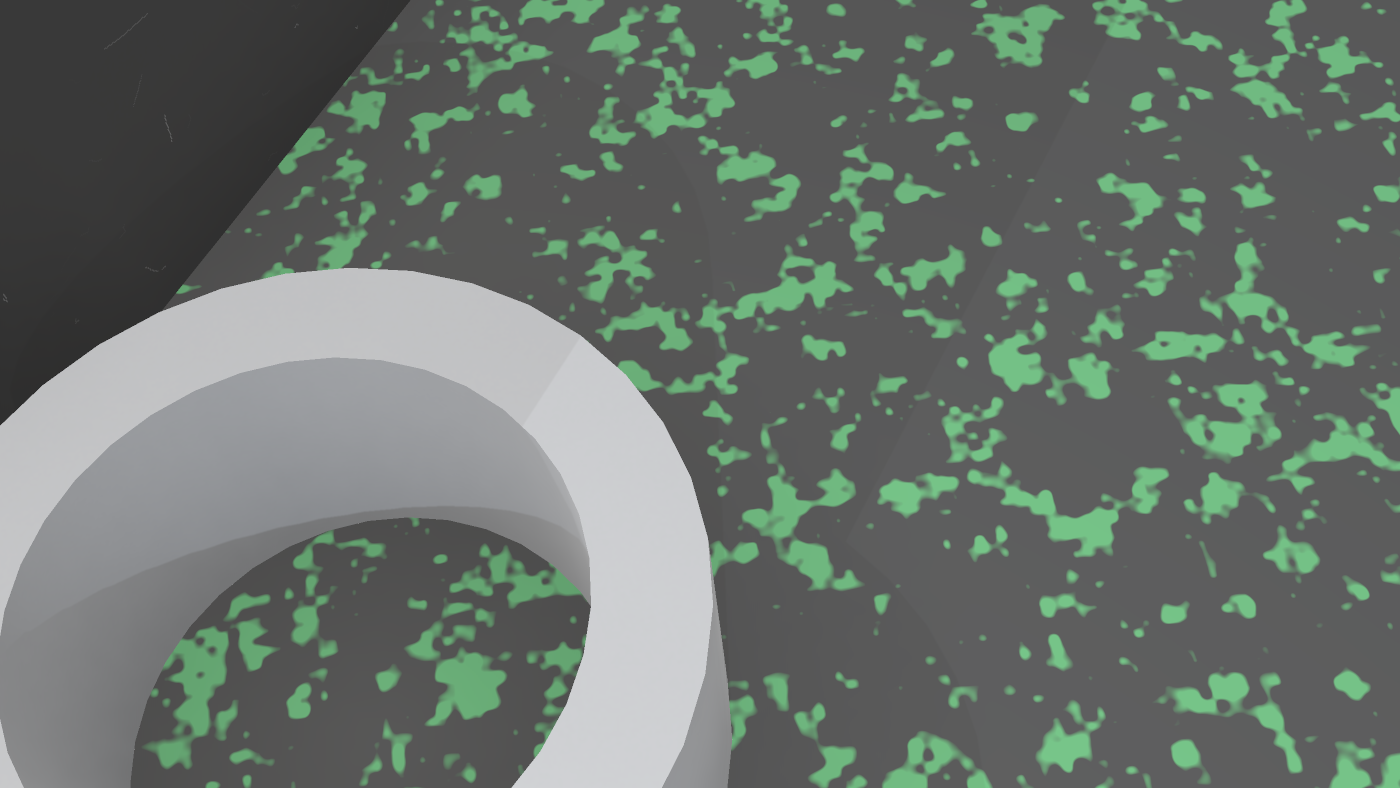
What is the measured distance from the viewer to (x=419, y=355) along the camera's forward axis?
23.3 centimetres

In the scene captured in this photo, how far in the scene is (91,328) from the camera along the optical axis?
0.284m

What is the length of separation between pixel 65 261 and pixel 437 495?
0.072 m

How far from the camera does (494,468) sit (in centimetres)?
25.0

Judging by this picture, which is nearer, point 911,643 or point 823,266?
point 911,643

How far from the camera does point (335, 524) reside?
273 mm

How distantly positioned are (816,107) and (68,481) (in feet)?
0.503

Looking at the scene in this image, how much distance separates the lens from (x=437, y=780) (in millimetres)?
251

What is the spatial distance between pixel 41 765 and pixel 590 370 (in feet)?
0.288

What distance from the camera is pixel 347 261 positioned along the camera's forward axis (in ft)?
0.995

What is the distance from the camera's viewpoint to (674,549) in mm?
215

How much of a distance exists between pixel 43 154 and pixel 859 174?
0.454ft

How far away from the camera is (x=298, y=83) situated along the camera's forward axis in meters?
0.312

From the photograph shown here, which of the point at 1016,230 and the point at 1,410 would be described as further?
the point at 1016,230

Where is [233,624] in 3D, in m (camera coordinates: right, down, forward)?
(-0.074, 0.037, 0.267)

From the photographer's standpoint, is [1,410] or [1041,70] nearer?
[1,410]

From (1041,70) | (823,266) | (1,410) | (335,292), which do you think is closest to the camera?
(335,292)

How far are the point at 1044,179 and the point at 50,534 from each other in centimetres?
17.7

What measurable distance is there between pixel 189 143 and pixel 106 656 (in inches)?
3.64

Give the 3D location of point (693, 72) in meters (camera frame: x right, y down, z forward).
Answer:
(-0.001, -0.061, 0.322)

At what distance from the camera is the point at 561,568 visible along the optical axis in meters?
0.265

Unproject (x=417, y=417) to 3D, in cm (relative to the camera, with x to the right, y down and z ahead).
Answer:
(-4.1, 0.3, 24.5)

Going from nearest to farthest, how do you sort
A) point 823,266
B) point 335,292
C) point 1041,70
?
point 335,292 < point 823,266 < point 1041,70
